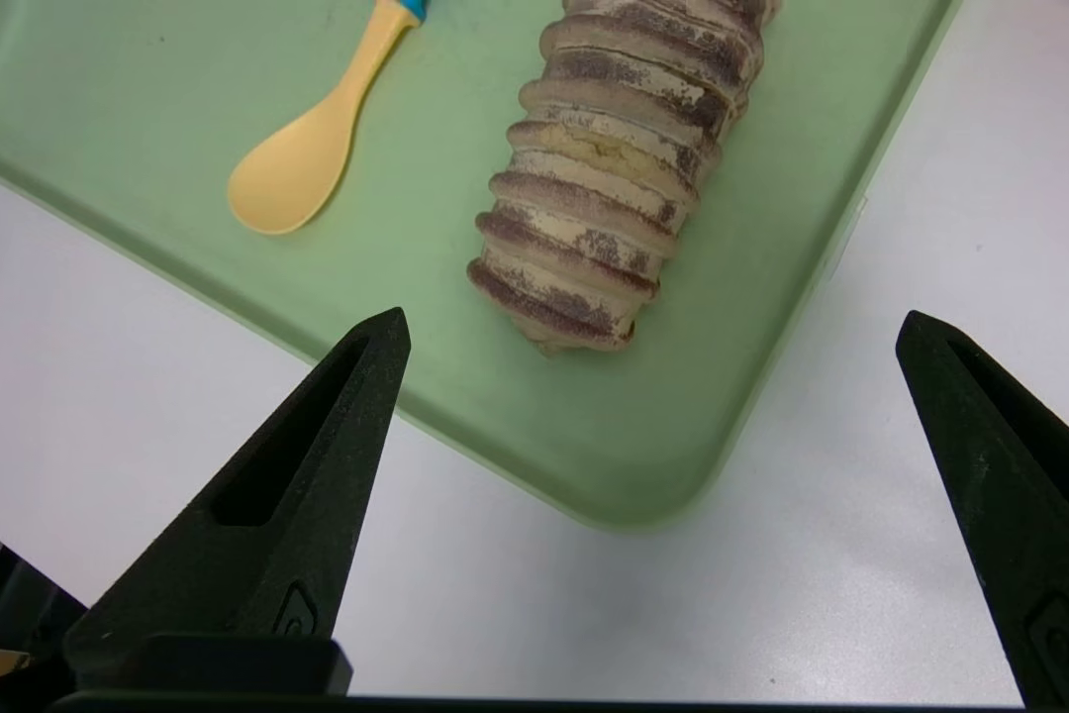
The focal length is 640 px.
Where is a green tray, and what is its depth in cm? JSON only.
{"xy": [121, 92], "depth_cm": 27.9}
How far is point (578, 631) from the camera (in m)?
0.225
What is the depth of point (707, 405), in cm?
22.1
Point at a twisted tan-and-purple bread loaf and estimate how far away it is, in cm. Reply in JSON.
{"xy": [635, 100], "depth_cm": 18.7}
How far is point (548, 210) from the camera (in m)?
0.193
